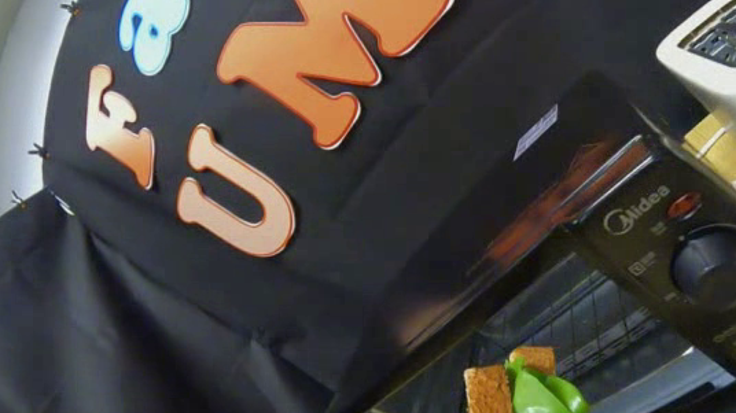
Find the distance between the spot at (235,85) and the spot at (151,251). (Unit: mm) Approximately 547mm.
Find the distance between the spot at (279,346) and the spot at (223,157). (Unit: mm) Approximately 542mm.
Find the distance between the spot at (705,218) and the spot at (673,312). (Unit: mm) Approximately 53mm.
